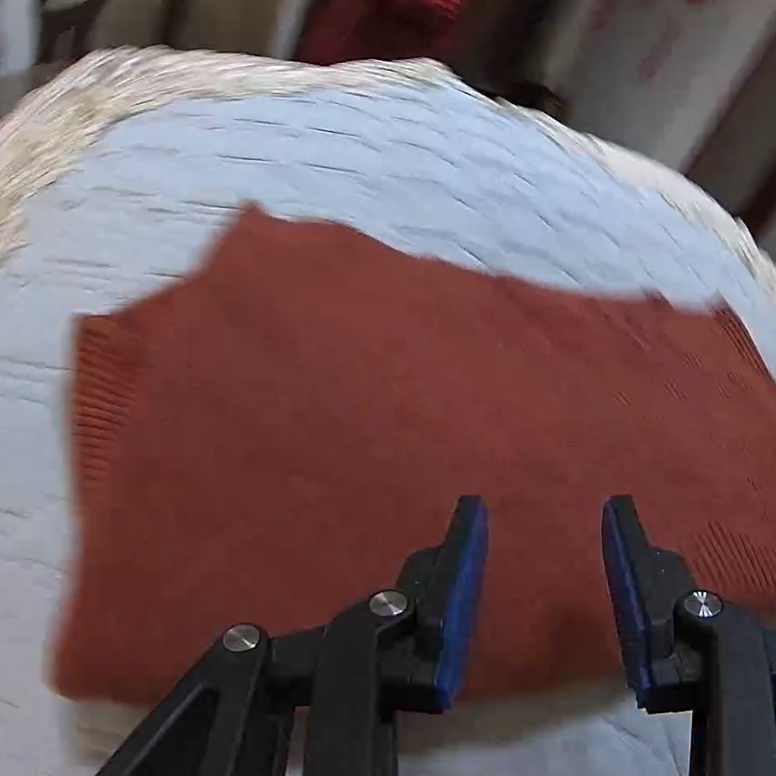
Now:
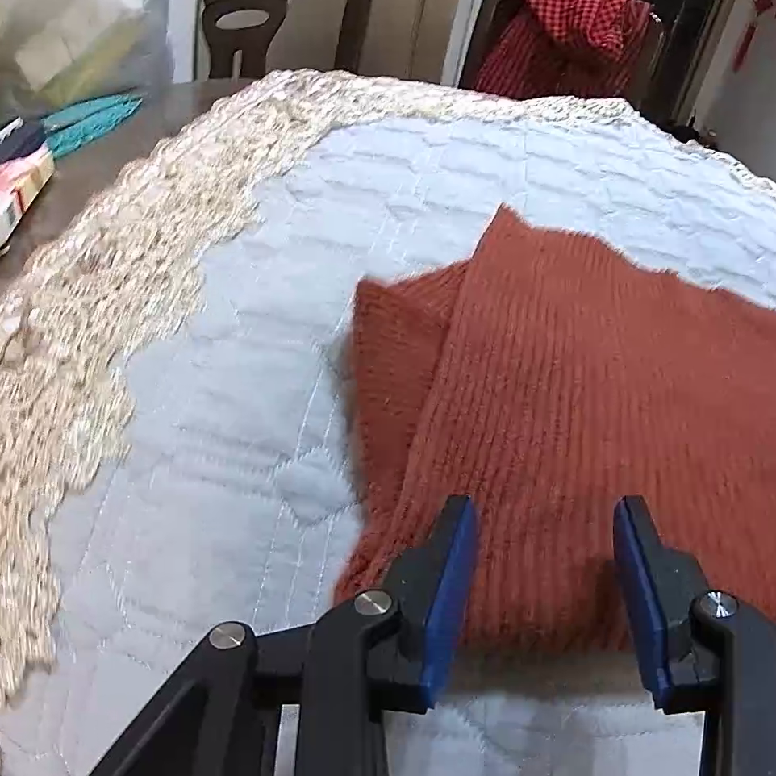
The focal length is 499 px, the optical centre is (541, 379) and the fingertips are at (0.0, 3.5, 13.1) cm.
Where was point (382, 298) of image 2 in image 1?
[100, 328]
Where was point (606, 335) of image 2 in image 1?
[351, 341]
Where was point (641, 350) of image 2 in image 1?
[391, 356]
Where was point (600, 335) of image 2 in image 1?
[344, 342]
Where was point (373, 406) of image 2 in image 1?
[88, 452]
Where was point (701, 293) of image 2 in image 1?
[472, 278]
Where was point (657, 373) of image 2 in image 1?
[410, 381]
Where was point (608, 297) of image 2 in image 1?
[357, 295]
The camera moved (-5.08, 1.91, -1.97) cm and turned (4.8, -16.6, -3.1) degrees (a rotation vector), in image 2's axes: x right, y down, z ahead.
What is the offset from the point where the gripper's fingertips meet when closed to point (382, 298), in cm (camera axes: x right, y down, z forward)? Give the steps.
Same point in image 1: (100, 328)
Lens distortion: too large to triangulate
Estimated depth ≈ 17.7 cm
Right of the camera ≈ -5.9 cm
Down from the camera ≈ -3.0 cm
Offset = (right, down, depth) - fingertips = (-5.9, -3.0, 17.7) - (0.0, 3.5, 13.1) = (-5.9, -6.5, 4.6) cm
Between the fingers? no
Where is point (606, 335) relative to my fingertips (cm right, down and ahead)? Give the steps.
Same point in image 1: (351, 341)
Lens distortion: too large to triangulate
Estimated depth ≈ 19.7 cm
Right of the camera = (x - centre x) · depth / focal length = (606 - 541) · 19.7 / 499 = 2.6 cm
Down from the camera = (y - centre y) · depth / focal length = (335 - 379) · 19.7 / 499 = -1.7 cm
Offset = (right, down, depth) - fingertips = (2.6, -1.7, 19.7) - (0.0, 3.5, 13.1) = (2.6, -5.2, 6.6) cm
Between the fingers? no
